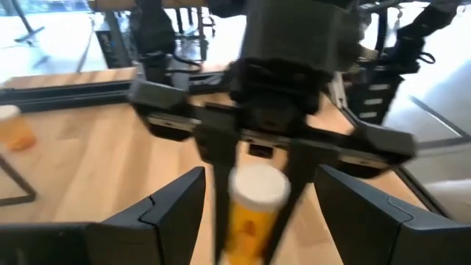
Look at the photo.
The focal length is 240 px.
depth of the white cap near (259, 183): 10.7 cm.
